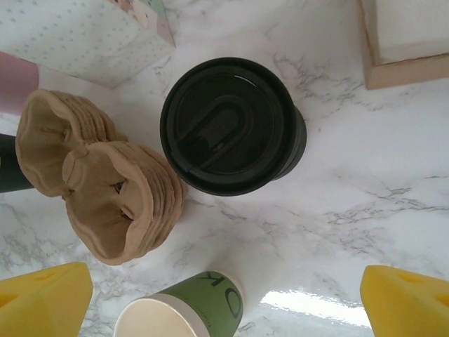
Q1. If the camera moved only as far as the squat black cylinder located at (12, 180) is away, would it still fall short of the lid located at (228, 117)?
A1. No.

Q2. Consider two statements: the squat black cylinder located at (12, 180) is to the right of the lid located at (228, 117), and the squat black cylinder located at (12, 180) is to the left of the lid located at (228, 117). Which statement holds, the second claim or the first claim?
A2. The second claim.

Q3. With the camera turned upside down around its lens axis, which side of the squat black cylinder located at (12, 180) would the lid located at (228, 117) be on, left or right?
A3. Left.

